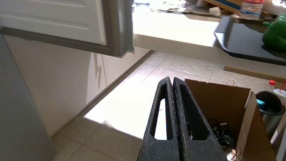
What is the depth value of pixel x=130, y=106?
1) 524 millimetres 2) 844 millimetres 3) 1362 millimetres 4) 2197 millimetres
3
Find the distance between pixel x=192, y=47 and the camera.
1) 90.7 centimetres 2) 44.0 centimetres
2
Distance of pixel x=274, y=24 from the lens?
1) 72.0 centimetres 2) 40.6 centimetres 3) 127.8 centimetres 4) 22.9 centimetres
2
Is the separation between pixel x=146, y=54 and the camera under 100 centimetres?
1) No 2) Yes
1
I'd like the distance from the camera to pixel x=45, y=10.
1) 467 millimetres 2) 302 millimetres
1
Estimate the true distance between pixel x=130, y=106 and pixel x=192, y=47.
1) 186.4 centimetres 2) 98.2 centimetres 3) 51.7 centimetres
2
